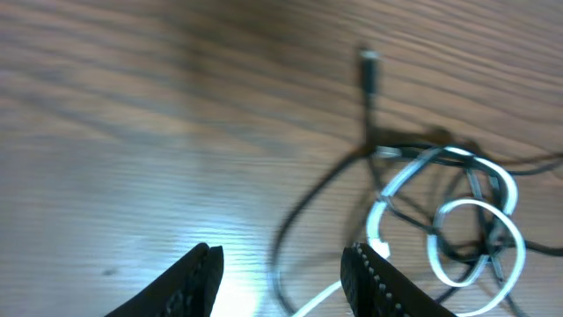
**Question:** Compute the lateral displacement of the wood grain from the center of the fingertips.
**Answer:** left 60 mm

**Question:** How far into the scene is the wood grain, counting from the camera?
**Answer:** about 167 mm

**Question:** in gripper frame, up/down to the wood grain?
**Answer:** up 24 mm

